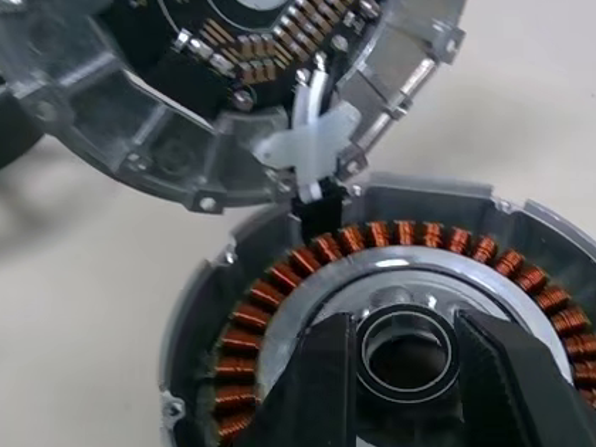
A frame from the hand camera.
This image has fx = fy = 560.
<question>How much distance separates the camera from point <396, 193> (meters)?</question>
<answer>Roughly 0.124 m from the viewpoint.</answer>
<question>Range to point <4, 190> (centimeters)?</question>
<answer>17.6 cm.</answer>
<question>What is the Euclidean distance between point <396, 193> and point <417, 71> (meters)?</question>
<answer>0.026 m</answer>
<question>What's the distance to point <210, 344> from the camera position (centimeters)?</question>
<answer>Point <210, 344> sits about 10.9 cm away.</answer>
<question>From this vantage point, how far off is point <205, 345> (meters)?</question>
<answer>Around 0.108 m.</answer>
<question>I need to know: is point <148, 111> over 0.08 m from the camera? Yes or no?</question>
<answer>yes</answer>
